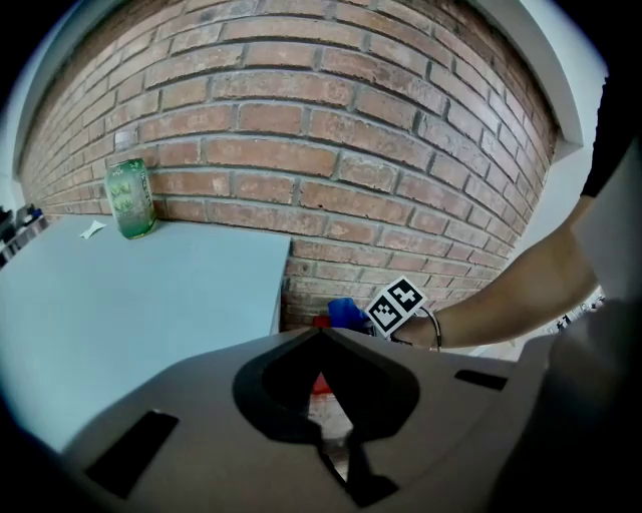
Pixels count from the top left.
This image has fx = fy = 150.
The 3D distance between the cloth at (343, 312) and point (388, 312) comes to 0.165 metres.
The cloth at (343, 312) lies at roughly 0.384 metres from the camera.
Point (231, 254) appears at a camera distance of 0.224 metres.
